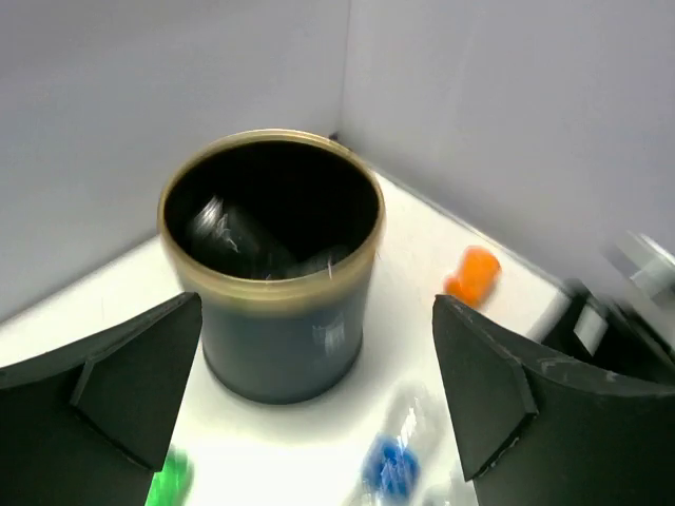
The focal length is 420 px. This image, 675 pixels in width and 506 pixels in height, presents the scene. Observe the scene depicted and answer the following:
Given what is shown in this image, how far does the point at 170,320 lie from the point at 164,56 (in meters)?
0.56

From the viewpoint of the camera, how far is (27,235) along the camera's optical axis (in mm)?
569

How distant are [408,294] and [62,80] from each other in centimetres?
55.3

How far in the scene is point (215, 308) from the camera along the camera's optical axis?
405 millimetres

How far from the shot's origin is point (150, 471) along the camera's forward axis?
0.11 meters

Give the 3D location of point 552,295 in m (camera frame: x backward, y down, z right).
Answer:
(-0.678, 0.064, 0.367)

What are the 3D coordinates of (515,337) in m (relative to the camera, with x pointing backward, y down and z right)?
(-0.099, 0.019, 0.044)

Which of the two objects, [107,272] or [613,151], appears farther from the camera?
[107,272]

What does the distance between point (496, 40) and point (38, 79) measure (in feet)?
2.02

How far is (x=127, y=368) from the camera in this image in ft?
0.32

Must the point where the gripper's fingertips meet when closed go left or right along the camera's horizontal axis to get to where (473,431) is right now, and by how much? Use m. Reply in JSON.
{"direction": "right", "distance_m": 0.042}

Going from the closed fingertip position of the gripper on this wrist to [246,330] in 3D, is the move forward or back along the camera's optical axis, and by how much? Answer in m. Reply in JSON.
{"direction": "forward", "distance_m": 0.265}

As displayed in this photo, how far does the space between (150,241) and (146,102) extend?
235 mm

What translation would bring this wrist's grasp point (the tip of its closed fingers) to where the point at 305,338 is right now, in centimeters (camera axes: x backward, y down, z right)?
(-28.3, 6.9, -2.0)

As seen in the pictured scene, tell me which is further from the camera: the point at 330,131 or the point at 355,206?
the point at 330,131

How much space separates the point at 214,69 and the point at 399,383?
543 mm

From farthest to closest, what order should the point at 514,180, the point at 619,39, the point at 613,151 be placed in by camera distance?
1. the point at 514,180
2. the point at 613,151
3. the point at 619,39

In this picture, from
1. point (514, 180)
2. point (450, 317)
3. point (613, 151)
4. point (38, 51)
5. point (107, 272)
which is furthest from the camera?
point (514, 180)

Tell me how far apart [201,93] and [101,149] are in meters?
0.17

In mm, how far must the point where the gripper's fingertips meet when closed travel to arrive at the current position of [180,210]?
322

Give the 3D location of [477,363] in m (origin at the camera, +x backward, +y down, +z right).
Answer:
(-0.102, 0.026, 0.037)

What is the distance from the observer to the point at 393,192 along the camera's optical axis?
823 millimetres

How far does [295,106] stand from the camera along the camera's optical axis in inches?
32.01

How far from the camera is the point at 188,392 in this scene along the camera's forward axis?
547 millimetres

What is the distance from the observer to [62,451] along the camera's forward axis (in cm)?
7.6

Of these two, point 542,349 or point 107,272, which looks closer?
point 542,349

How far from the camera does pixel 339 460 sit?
1.652ft
